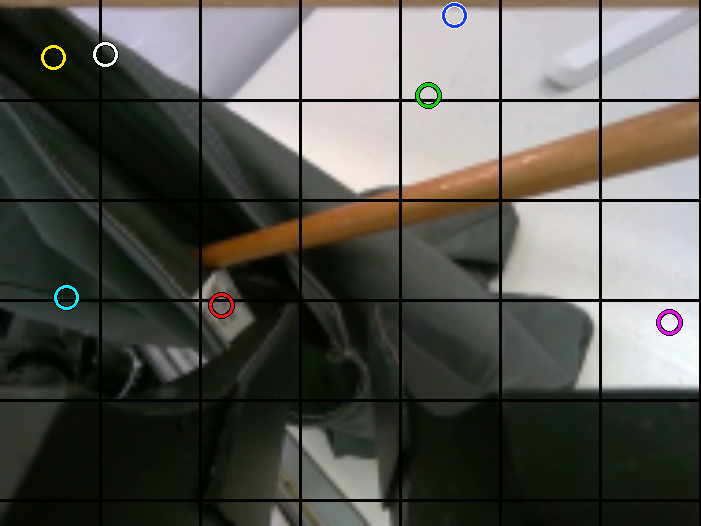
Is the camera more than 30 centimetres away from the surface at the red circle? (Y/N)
N.
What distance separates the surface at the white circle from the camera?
11.6 centimetres.
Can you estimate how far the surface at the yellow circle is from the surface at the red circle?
8.5 centimetres.
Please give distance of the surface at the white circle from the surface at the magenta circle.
32.7 centimetres.
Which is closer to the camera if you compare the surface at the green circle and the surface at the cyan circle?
The surface at the cyan circle.
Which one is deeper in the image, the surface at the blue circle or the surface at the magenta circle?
The surface at the blue circle.
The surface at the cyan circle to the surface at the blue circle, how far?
56.4 centimetres.
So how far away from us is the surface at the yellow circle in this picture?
11.8 centimetres.
